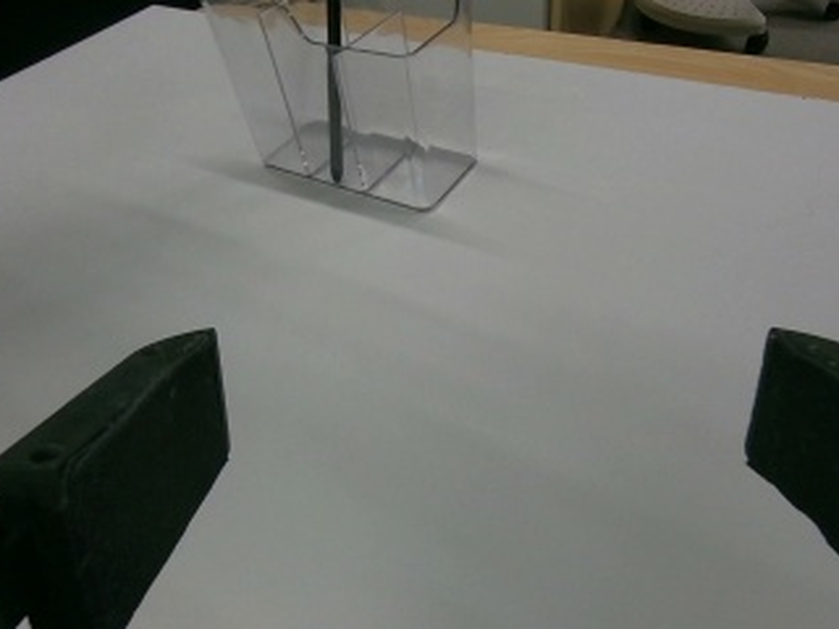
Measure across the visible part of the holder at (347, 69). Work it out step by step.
Actual size ≈ 13.2 cm
Edge pixels: (242, 104), (473, 104)
Size in the image = 473 - 242 = 231 px
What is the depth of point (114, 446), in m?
0.063
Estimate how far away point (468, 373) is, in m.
0.235
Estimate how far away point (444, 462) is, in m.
0.208
